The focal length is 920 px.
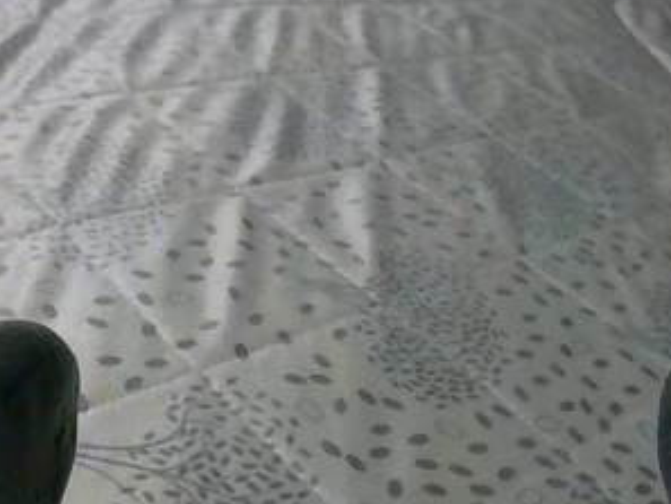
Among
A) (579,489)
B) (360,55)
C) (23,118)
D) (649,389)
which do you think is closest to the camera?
(579,489)

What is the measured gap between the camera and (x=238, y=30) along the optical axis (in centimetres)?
61.9

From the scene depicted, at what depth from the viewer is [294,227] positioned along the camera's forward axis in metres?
0.438

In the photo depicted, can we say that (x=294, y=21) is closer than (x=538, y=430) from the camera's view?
No

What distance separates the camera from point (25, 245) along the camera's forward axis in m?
0.377

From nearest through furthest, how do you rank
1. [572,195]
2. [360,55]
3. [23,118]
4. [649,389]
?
[649,389] → [23,118] → [572,195] → [360,55]

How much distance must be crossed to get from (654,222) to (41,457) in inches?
19.93

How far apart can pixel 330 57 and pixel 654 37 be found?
37.5 cm

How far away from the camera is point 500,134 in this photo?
1.928 ft

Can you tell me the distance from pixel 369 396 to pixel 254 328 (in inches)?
2.16

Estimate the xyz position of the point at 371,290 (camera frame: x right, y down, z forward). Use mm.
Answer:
(16, 18, 411)

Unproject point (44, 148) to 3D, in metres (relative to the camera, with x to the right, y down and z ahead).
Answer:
(-0.140, -0.049, 0.442)

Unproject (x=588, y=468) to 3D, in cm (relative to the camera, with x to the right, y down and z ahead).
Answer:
(9.8, 8.4, 34.9)

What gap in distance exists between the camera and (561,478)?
34.0 centimetres

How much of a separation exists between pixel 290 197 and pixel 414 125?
0.136 meters

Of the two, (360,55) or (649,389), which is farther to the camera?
(360,55)

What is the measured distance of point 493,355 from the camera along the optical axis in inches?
15.42

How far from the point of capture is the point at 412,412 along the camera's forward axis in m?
0.350

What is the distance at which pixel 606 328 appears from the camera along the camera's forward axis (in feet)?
1.424

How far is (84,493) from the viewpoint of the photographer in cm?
28.0

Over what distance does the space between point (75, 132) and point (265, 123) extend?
0.108 metres

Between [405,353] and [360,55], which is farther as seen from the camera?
[360,55]

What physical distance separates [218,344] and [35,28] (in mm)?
289
